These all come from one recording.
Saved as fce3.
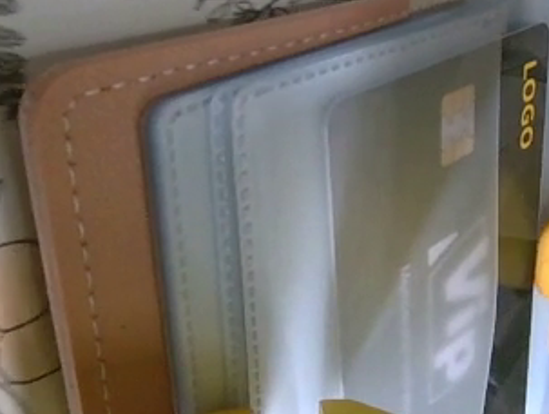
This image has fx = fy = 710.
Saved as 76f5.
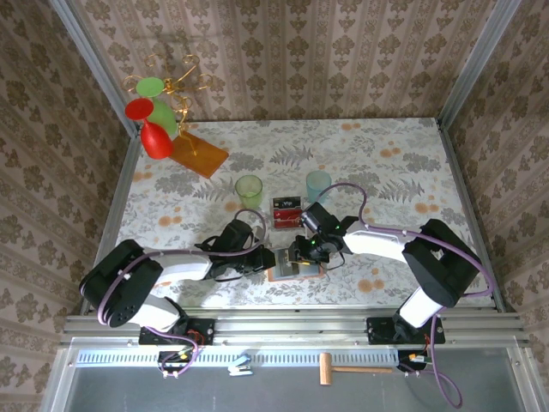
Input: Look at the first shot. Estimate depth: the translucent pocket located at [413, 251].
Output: 4.4 inches
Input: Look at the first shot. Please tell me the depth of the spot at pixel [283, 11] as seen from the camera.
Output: 3.6 inches
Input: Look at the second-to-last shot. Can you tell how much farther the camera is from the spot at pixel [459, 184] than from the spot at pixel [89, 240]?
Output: 1.7 inches
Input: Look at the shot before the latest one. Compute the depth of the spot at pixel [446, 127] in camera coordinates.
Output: 4.4 inches
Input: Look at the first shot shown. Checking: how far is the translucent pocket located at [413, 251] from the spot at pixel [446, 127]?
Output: 0.8 inches
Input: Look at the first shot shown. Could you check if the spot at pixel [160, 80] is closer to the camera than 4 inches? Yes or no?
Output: Yes
